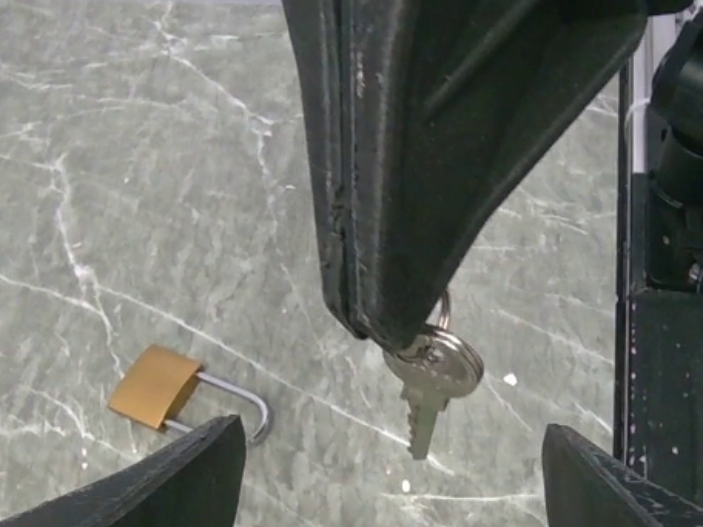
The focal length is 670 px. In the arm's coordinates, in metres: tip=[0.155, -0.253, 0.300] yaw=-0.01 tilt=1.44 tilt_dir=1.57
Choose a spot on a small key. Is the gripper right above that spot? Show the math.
Small key: at (438, 369)
Where the gripper would land: (393, 436)
Offset right in the image ~ 0.011 m
Offset up in the image ~ 0.001 m
Image right, in the arm's axes = (cos(yaw), sin(yaw)) = (cos(-0.01), sin(-0.01)) = (1.000, -0.010)
Image up, in the arm's axes = (-sin(yaw), cos(yaw)) = (0.010, 1.000)
Move = offset right * image right + offset up * image up = 0.011 * (1.000, -0.010) + 0.001 * (0.010, 1.000) = (0.011, 0.001) m
Goal = tip + move = (0.155, -0.253) + (0.011, 0.001) = (0.166, -0.252) m
Distance to move = sqrt(0.011**2 + 0.001**2) = 0.011 m
Lined up (within 0.02 m)? 0.011 < 0.02, so yes
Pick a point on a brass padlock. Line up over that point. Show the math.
Brass padlock: at (156, 386)
Where the gripper would land: (393, 436)
Offset right in the image ~ -0.208 m
Offset up in the image ~ 0.168 m
Image right, in the arm's axes = (cos(yaw), sin(yaw)) = (cos(-0.01), sin(-0.01)) = (1.000, -0.010)
Image up, in the arm's axes = (-sin(yaw), cos(yaw)) = (0.010, 1.000)
Move = offset right * image right + offset up * image up = -0.208 * (1.000, -0.010) + 0.168 * (0.010, 1.000) = (-0.206, 0.170) m
Goal = tip + move = (0.155, -0.253) + (-0.206, 0.170) = (-0.051, -0.083) m
Distance to move = sqrt((-0.206)**2 + 0.170**2) = 0.267 m
Lined up before the move (within 0.02 m)? 0.267 >= 0.02, so no
